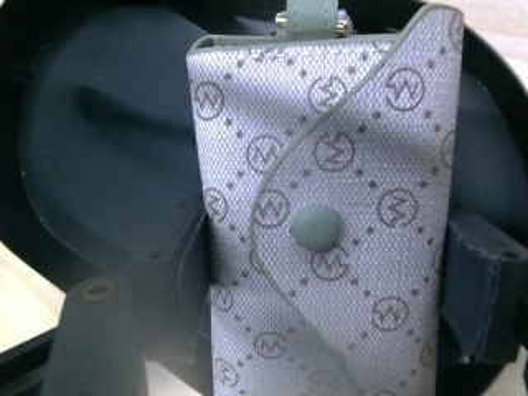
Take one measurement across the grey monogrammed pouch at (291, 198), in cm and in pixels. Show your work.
Actual size ≈ 5.4 cm
Edge pixels: (203, 198), (447, 198)
Size in pixels = 447 − 203 = 244 px
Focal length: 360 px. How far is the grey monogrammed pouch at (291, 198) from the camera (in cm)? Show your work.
Depth = focal length × actual size / size in pixels = 360 × 5.4 / 244 = 8.0 cm
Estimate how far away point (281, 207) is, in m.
0.077
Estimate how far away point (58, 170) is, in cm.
22.1
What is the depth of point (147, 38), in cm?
18.7
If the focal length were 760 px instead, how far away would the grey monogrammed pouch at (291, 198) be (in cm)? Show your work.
Depth = focal length × actual size / size in pixels = 760 × 5.4 / 244 = 16.8 cm
